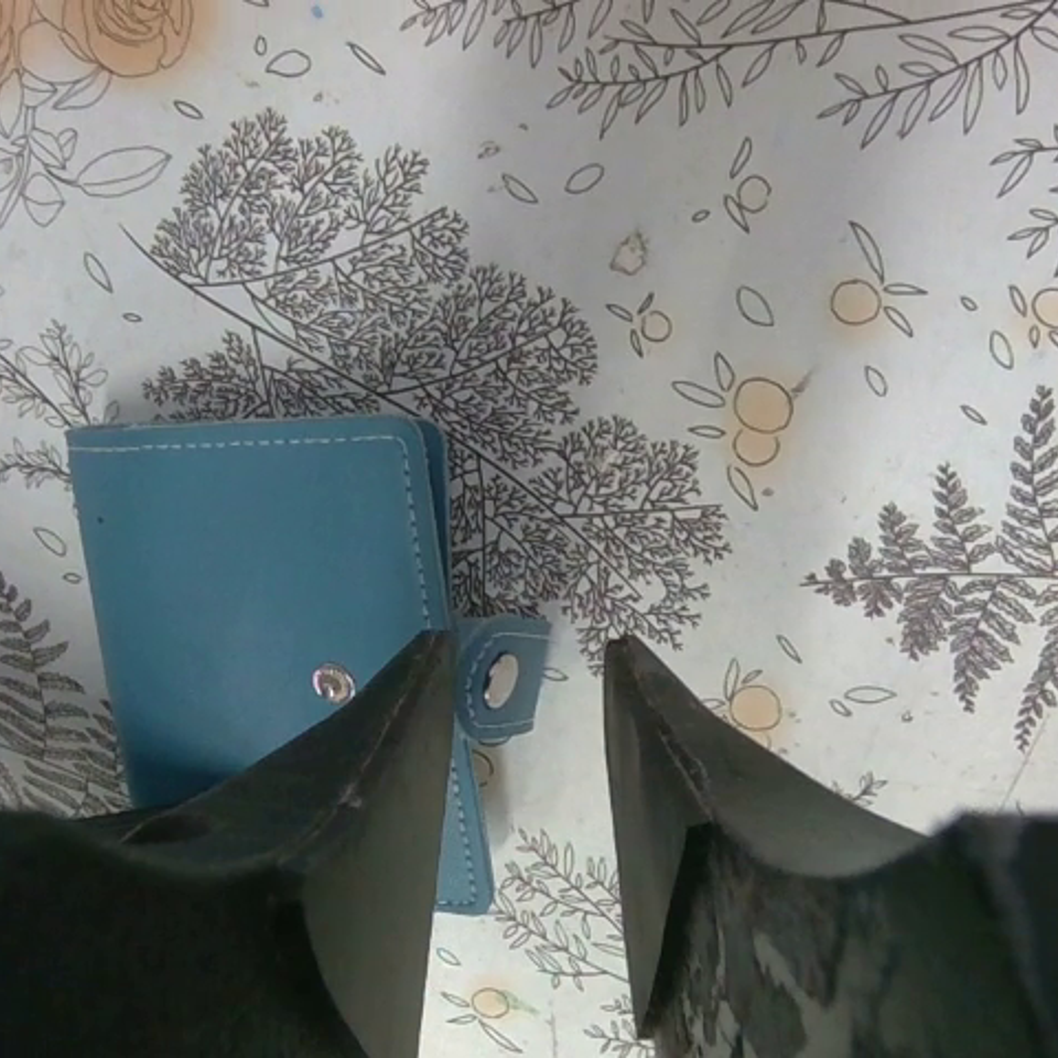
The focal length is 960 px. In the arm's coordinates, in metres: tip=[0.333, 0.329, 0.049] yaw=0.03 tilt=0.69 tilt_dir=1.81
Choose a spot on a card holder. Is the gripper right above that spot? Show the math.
Card holder: at (265, 527)
Spot straight below the gripper: (564, 589)
Offset right in the picture ~ -0.050 m
Offset up in the picture ~ 0.015 m
Picture right, in the arm's axes = (cos(yaw), sin(yaw)) = (cos(0.03), sin(0.03)) = (1.000, 0.030)
Picture up, in the arm's axes = (-sin(yaw), cos(yaw)) = (-0.030, 1.000)
Move = offset right * picture right + offset up * picture up = -0.050 * (1.000, 0.030) + 0.015 * (-0.030, 1.000) = (-0.050, 0.013) m
Target = tip + move = (0.333, 0.329) + (-0.050, 0.013) = (0.283, 0.342) m
Length of the move = sqrt((-0.050)**2 + 0.013**2) = 0.052 m
Lined up (within 0.02 m)? 0.052 >= 0.02, so no
